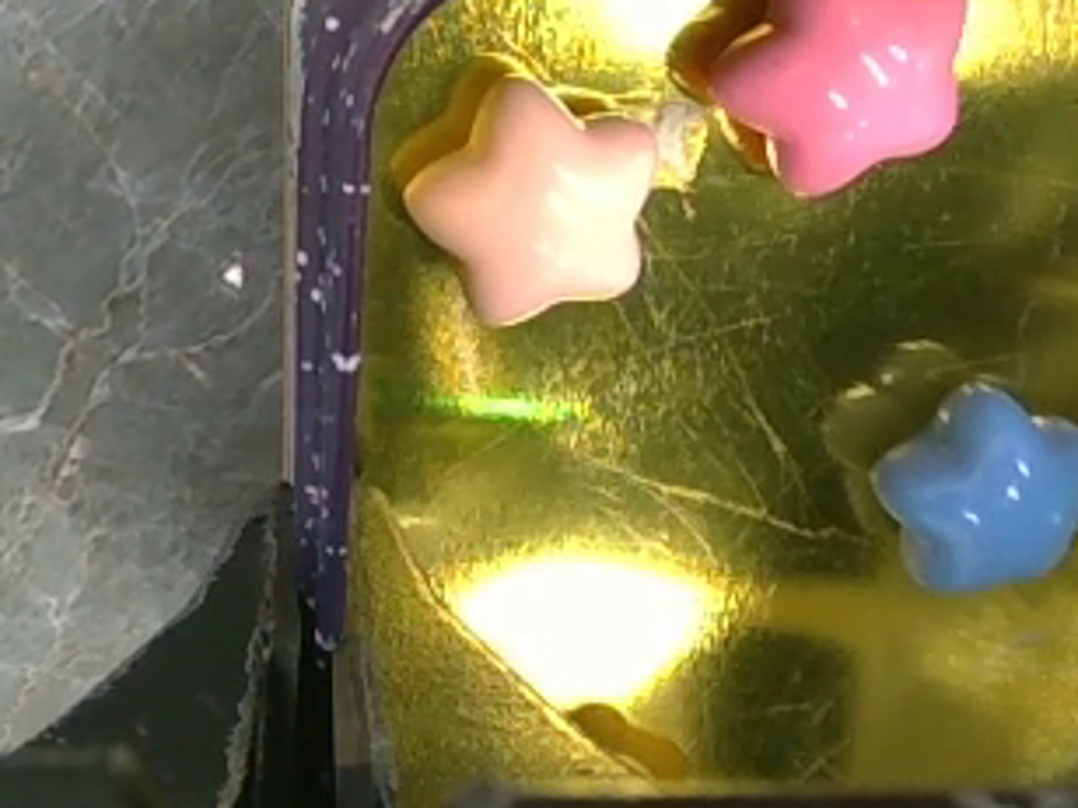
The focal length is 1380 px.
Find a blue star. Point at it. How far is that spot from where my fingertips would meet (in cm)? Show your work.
Where the fingertips would meet: pixel (323, 522), depth ≈ 14.9 cm
Blue star: pixel (992, 487), depth ≈ 15.8 cm
Forward = object depth − fingertip depth = 15.8 − 14.9 = 0.9 cm
Right of the fingertips ≈ 7.7 cm
Down from the fingertips ≈ -0.3 cm
Total distance = √(forward² + right² + down²) = √(0.9² + 7.7² + (-0.3)²) = 7.8 cm
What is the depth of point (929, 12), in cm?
12.8
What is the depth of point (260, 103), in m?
0.182
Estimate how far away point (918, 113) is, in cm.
13.1
